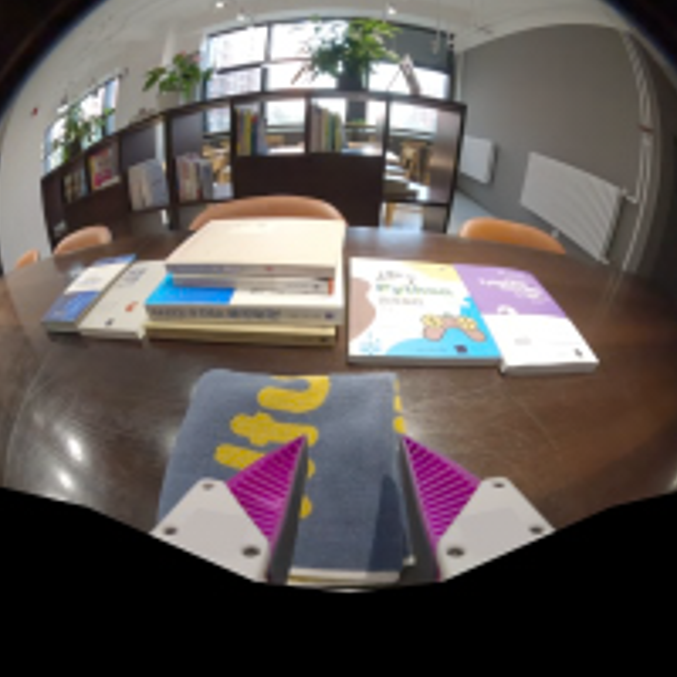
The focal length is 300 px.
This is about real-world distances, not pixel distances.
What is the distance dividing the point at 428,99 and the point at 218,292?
1.392 m

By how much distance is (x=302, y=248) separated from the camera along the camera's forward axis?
35.9 cm

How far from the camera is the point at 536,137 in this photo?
219.9 cm

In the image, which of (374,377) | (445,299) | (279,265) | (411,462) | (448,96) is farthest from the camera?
(448,96)

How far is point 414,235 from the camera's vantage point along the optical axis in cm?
64.2

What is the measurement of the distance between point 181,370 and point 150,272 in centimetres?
26.6

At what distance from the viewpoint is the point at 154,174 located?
51.47 inches

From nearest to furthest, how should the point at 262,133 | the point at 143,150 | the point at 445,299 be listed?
1. the point at 445,299
2. the point at 262,133
3. the point at 143,150

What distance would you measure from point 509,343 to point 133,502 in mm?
460

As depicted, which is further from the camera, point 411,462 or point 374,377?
point 374,377

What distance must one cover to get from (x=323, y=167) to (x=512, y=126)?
336.5cm

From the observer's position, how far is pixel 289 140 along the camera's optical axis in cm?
451.2

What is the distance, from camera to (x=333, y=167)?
121.1 centimetres

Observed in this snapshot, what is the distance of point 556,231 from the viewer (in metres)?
2.307

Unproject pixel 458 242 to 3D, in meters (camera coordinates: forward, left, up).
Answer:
(0.637, -0.285, 0.228)

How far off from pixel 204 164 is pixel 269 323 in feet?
4.746

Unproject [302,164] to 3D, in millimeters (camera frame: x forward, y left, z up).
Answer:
(1210, 174, 812)

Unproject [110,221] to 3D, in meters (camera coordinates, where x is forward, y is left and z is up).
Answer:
(1.376, 1.519, 0.737)

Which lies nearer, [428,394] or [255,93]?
[428,394]

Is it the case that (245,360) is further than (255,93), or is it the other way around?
(255,93)

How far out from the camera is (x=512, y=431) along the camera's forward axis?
0.853 feet

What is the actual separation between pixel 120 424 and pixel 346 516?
253 millimetres

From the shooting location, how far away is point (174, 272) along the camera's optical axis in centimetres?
34.1
